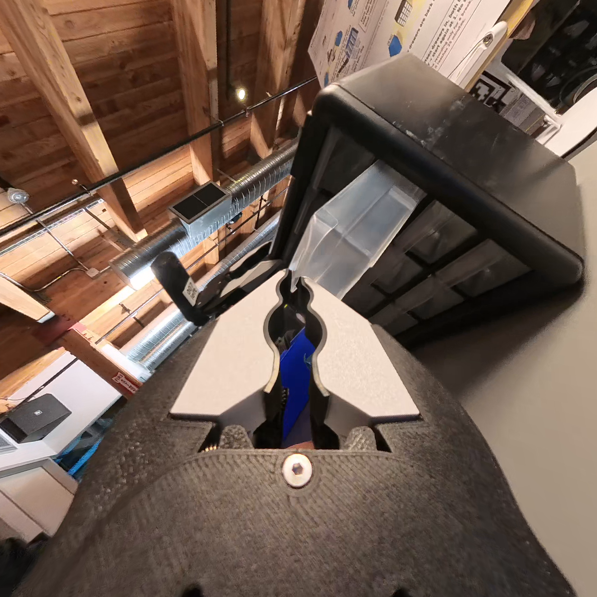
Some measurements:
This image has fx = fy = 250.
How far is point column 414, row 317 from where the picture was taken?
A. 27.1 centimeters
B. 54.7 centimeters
A.
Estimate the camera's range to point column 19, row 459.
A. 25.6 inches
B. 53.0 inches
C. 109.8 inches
C.
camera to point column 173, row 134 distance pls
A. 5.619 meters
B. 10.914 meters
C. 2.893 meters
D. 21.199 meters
C.
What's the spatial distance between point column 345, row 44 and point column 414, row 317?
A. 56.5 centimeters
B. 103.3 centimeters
A.
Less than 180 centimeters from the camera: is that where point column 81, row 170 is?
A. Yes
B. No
B.
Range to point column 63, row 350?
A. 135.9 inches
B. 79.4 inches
A.
